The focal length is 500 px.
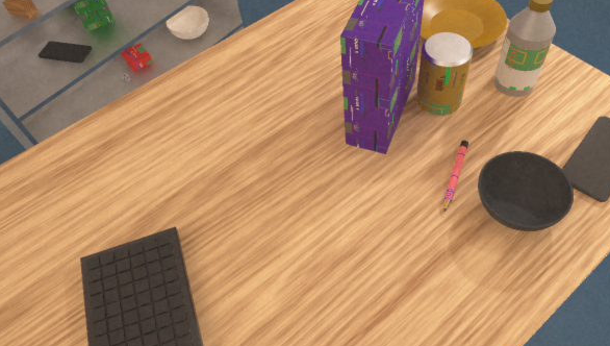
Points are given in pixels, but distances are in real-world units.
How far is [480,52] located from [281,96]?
359mm

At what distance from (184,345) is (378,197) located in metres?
0.32

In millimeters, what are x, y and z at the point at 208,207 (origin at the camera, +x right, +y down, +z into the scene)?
(-138, 51, 735)

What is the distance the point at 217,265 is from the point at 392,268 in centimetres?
23.5

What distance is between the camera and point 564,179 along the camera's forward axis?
2.143 ft

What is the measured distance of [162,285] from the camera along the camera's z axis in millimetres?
654

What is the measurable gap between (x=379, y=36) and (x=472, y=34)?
1.214ft

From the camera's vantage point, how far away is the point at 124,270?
0.67 m

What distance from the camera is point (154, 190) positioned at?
0.76 meters

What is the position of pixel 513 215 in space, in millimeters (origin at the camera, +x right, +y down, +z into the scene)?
(289, 58, 672)

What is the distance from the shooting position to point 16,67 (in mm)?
1606

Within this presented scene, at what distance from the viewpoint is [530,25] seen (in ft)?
2.33

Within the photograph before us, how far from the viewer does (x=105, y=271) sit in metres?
0.67

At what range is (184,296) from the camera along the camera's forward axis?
2.103 feet

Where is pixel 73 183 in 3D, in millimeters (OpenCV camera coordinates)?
(-349, 17, 786)

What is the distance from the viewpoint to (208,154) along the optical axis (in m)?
0.79
